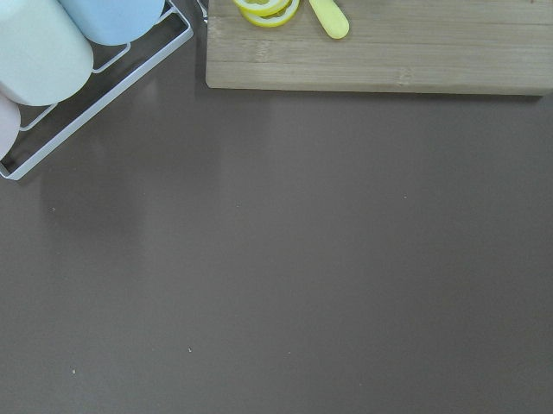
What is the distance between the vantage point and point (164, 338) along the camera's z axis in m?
0.38

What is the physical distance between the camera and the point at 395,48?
0.38 meters

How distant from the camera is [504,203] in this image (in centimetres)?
38.3

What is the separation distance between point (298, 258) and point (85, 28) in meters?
0.26

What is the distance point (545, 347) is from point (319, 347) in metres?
0.21

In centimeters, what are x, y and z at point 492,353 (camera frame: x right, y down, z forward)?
(20.1, 13.5, 37.5)

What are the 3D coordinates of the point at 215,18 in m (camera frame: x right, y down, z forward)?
(-0.058, -0.181, 0.381)

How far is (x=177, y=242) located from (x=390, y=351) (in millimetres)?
225

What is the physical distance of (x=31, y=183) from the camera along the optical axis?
38.8cm

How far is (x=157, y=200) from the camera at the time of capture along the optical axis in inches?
15.20

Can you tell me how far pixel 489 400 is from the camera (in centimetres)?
37.2

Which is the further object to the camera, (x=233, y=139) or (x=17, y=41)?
(x=233, y=139)

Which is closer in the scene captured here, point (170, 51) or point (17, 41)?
point (17, 41)

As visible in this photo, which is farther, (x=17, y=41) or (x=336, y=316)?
(x=336, y=316)

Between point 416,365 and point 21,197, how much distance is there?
0.41 m

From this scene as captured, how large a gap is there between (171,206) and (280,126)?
0.428 feet

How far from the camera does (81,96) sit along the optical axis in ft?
1.27

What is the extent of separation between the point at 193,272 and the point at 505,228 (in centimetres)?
29.9

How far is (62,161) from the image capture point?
38.9 cm

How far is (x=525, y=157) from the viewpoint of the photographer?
386 millimetres

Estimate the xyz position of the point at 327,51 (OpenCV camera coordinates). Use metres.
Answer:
(0.047, -0.149, 0.378)
